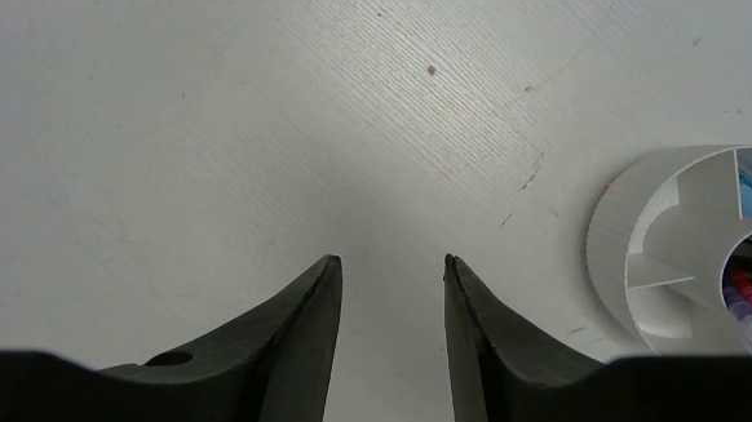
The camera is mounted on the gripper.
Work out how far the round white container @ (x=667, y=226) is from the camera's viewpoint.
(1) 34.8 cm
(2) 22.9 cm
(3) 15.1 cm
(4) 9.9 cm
1

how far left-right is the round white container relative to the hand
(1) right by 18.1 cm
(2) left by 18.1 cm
1

